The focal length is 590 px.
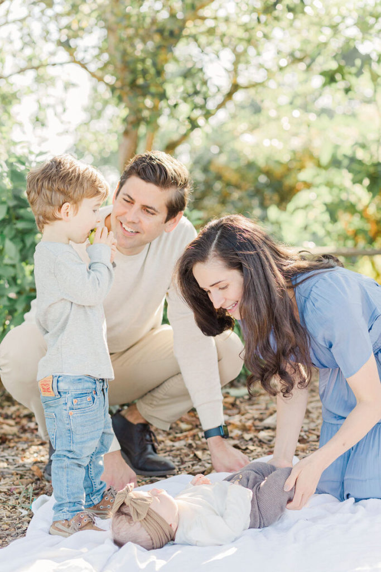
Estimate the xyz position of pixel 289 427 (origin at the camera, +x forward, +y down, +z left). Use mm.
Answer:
(2539, 605, -424)

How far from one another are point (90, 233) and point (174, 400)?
3.85 ft

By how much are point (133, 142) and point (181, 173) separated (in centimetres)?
420

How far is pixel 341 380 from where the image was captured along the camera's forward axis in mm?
2502

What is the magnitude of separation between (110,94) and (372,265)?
3.91 m

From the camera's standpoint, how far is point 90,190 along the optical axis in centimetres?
237

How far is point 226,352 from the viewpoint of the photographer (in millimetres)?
3232

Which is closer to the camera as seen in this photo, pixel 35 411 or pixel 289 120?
pixel 35 411

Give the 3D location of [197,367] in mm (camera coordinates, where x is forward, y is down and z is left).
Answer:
(2994, 414, -34)

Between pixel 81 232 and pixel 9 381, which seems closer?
pixel 81 232

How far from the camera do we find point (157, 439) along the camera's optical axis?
3664 mm

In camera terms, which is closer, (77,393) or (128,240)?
(77,393)

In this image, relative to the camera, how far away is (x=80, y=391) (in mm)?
2258

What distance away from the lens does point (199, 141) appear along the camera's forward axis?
12.5 m

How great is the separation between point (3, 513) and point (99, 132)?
7.16 metres

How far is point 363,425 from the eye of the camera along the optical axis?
2.13 m

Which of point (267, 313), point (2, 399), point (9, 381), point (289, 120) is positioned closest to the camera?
point (267, 313)

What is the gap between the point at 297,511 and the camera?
2346mm

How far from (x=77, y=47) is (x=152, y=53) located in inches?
34.9

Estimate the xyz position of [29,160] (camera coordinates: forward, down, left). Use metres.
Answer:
(3.75, -0.80, 1.02)

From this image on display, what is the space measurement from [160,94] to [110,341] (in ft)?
11.7

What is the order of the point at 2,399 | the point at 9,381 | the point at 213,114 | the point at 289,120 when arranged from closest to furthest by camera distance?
the point at 9,381
the point at 2,399
the point at 213,114
the point at 289,120

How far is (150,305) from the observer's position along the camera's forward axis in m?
3.20
